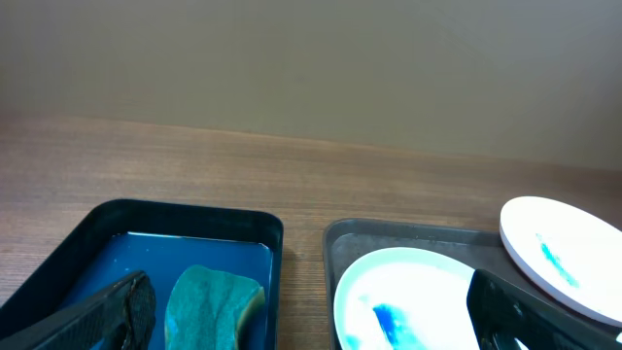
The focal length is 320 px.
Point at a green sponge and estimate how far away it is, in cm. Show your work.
Location: (217, 299)
Edge pixels: (167, 307), (259, 307)
Size in pixels = 259 - 167 = 92 px
Actual size: about 7.1 cm
Distance from the camera = focal length * actual size / size in pixels = 320 * 7.1 / 92 = 24.7 cm
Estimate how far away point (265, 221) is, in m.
0.336
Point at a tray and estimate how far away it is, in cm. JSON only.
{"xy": [355, 236], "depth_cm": 38.6}
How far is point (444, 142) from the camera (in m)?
0.646
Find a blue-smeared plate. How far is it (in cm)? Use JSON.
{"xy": [402, 287], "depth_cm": 32.0}
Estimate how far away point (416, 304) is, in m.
0.306
